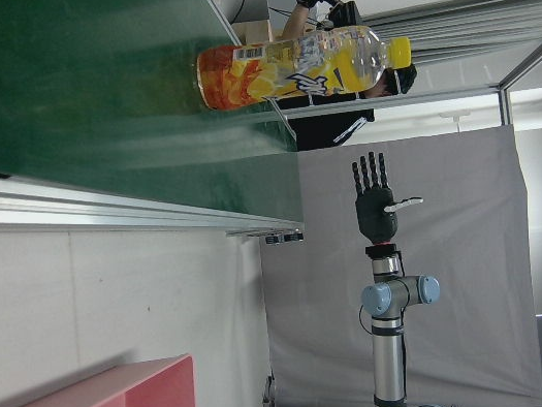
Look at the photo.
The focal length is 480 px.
Camera distance of pixel (300, 396)?
1.70 meters.
Give me the range from the camera to pixel (476, 291).
1.60 meters.
What's the distance from my viewpoint to pixel (429, 371)?
1.62 meters.
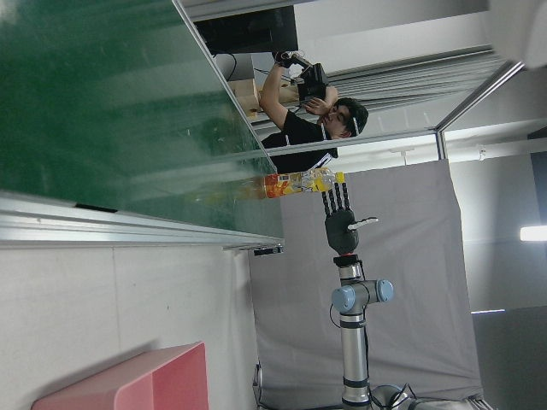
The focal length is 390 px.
Camera distance of pixel (75, 150)?
0.22 meters.
Give me the range from the camera to pixel (322, 360).
1.72 meters.
What's the distance from my viewpoint to pixel (359, 185)?
1.76 meters.
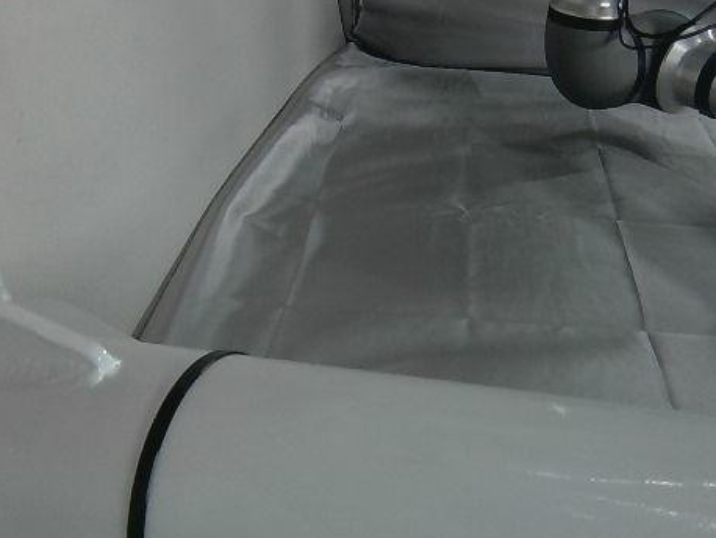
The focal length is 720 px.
Camera distance of pixel (693, 523)?
0.26 meters.
Give me the range from the camera to pixel (479, 150).
1.01 meters.
What's the distance from my viewpoint to pixel (152, 35)?
0.65 meters.
